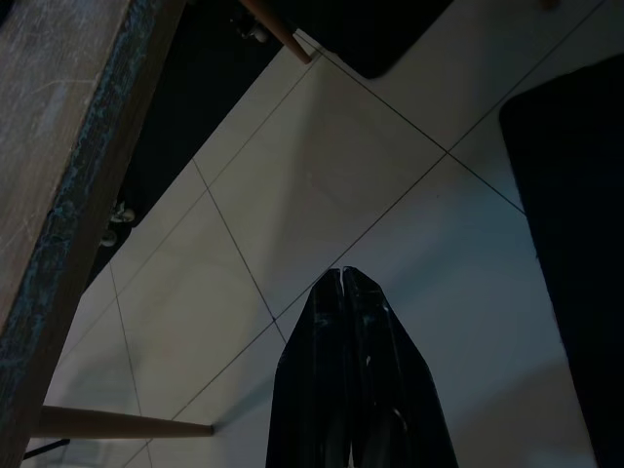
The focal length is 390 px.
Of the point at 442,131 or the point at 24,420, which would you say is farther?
the point at 442,131

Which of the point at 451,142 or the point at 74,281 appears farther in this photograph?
the point at 451,142

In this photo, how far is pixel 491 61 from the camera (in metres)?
0.92

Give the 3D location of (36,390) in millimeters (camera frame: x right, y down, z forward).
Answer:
(-121, 68, 167)

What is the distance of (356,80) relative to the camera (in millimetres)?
1186

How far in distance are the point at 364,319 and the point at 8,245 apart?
166mm

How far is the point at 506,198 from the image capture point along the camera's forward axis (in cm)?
80.5

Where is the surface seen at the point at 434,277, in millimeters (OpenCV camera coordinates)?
(261, 95, 847)

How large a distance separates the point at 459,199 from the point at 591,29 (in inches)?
17.52

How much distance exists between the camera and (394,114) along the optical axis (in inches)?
41.42

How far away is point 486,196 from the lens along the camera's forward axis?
83.5 centimetres

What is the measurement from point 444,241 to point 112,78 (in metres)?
0.79

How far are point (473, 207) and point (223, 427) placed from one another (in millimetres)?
893

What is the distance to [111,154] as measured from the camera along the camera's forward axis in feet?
0.60

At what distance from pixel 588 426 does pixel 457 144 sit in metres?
0.60

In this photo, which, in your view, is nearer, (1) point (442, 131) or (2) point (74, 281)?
(2) point (74, 281)

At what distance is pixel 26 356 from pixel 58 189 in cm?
6.9

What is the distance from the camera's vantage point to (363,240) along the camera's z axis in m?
0.99

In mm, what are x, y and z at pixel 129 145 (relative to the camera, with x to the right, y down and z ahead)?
(-95, -45, 198)

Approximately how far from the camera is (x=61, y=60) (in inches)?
8.14

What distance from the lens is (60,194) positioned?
16.1 cm
